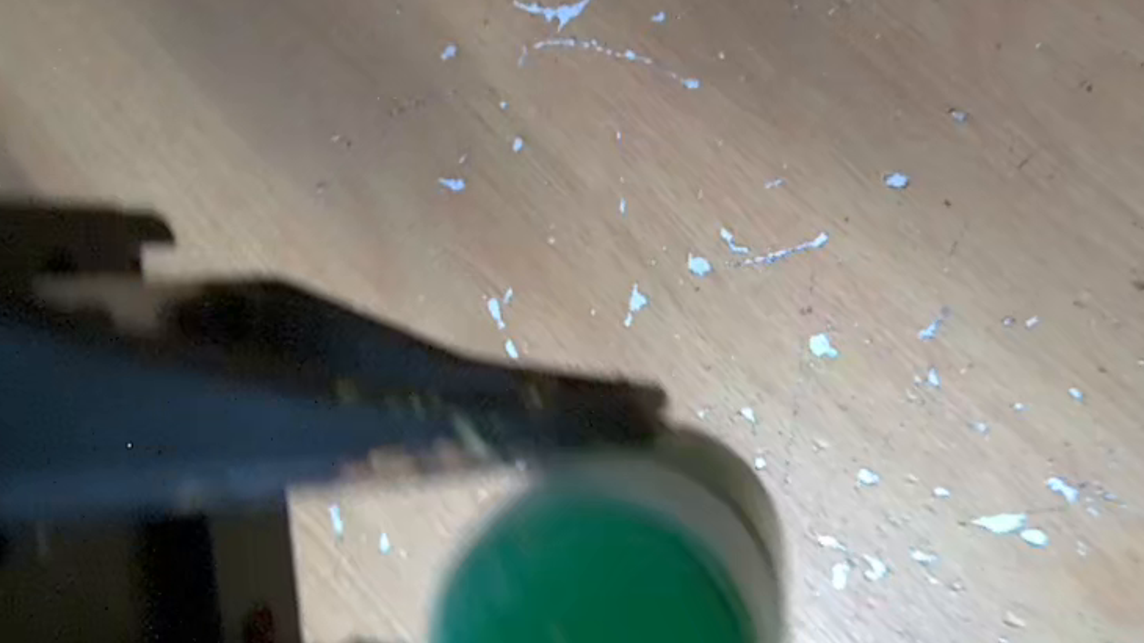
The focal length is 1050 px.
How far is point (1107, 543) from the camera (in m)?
0.294
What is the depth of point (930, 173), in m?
0.314
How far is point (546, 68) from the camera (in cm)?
37.3
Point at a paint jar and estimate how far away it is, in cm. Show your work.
Location: (613, 595)
Endpoints: (428, 633), (779, 633)
Apparent span = 779 - 428 = 351 px
Physical span: about 3.1 cm
Depth = focal length * physical span / apparent span = 1050 * 3.1 / 351 = 9.3 cm
